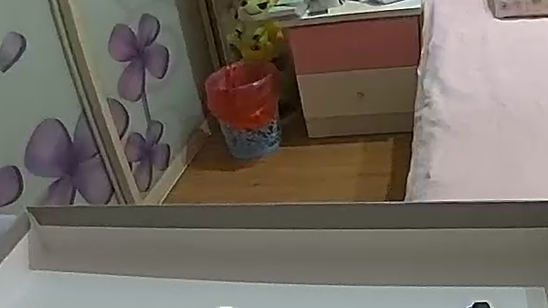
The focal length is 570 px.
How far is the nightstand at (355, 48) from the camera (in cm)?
200.4
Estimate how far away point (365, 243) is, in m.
0.285
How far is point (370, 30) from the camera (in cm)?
179.9
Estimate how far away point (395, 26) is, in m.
1.775
